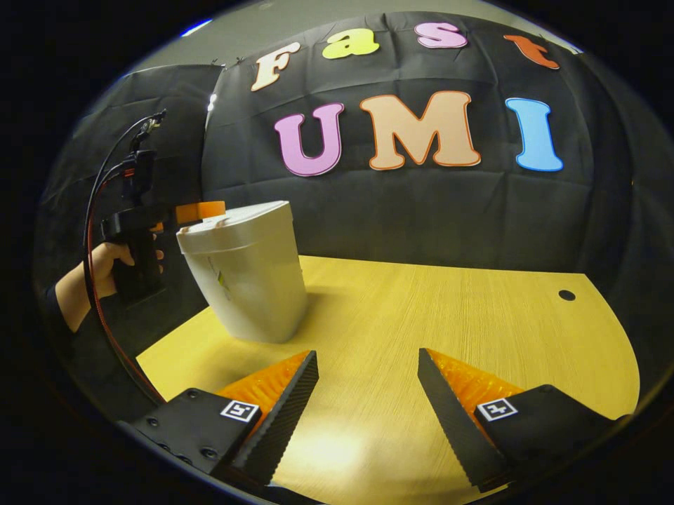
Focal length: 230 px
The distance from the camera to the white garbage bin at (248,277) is 35.9cm.
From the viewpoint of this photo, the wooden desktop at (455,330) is 38.1cm away.
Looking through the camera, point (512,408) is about 4.7cm away.
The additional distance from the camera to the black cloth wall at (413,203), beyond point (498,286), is 19.3cm.
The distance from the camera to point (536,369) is 22.3cm.
